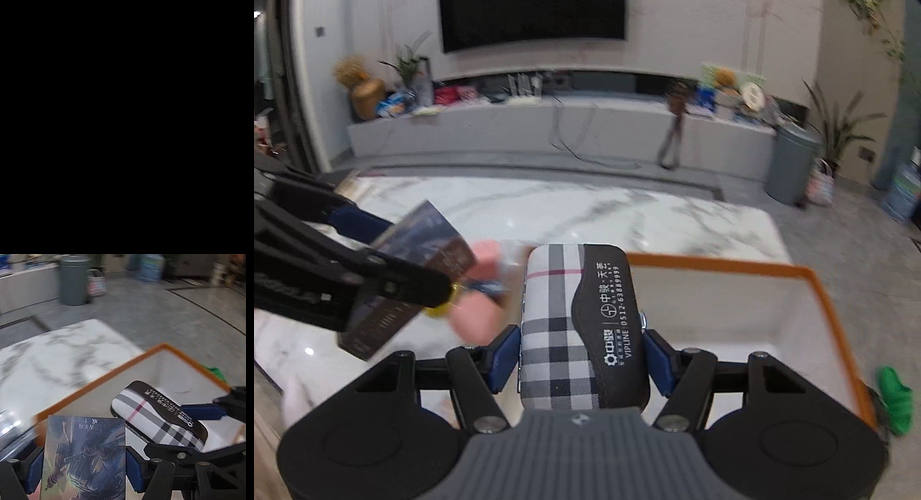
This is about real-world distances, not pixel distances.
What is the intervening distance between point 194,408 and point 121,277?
2562 mm

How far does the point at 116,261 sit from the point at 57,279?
938 mm

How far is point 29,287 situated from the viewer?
1.54 meters

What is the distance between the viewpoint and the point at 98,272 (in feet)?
5.99

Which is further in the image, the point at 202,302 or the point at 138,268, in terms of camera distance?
the point at 138,268

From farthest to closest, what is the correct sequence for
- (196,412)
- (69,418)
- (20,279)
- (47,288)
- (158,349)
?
(47,288) > (20,279) > (158,349) > (196,412) > (69,418)

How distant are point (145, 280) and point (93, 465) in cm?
267.0

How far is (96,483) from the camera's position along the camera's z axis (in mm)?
114

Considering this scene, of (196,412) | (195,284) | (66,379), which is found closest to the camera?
(196,412)

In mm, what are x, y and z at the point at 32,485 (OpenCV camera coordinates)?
(-44, 54, 93)

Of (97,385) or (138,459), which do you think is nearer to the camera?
(138,459)

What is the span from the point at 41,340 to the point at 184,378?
1.295ft

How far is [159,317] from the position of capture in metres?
1.75

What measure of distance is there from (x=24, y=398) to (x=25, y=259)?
62.23 inches

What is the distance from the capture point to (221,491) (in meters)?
0.07

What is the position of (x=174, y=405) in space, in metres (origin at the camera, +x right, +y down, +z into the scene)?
(0.054, 0.028, 0.218)

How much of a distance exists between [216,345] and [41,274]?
1.49 meters

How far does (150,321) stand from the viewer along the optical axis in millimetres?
1670

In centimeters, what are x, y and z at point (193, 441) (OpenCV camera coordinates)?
(6.9, 5.9, 19.5)

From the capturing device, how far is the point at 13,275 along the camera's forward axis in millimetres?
1390

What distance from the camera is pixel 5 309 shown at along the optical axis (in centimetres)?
150.1

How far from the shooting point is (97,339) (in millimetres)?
619

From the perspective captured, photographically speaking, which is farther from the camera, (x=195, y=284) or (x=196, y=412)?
(x=195, y=284)
